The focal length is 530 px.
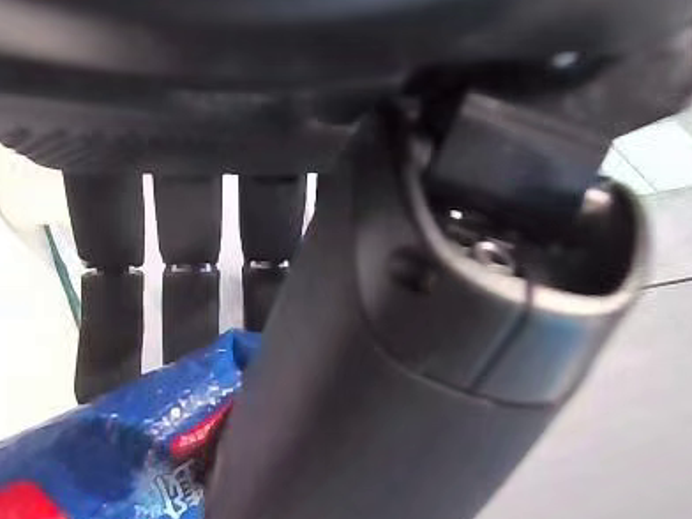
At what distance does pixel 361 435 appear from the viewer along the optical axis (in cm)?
6.0

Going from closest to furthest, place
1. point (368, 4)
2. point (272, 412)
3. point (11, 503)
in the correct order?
point (368, 4) < point (272, 412) < point (11, 503)

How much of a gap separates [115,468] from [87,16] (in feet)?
0.29

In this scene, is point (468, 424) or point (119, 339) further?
point (119, 339)

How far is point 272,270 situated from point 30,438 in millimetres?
72

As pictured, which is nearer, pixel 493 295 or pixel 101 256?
pixel 493 295

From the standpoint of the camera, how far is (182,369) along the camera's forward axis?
11.8cm

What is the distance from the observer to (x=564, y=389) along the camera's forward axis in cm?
5.8

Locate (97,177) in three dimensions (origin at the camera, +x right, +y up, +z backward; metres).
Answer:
(-0.060, 0.020, -0.124)

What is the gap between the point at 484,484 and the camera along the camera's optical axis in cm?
6.3

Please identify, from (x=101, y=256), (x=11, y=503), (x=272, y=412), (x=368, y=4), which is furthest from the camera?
(x=101, y=256)

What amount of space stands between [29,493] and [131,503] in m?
0.02

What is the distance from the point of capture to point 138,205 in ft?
0.45

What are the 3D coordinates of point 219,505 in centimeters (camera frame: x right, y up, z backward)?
(-2.0, -3.9, -7.9)

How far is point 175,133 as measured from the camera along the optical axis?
0.198ft

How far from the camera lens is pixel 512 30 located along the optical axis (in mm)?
50

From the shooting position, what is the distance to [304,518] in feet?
0.22

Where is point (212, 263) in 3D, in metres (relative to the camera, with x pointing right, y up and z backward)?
(-0.039, -0.001, -0.152)

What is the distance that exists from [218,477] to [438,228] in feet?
0.18

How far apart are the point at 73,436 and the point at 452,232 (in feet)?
0.29

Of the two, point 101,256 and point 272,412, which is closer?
point 272,412

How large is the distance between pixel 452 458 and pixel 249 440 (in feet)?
0.09

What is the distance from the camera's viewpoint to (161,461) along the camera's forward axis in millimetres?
103
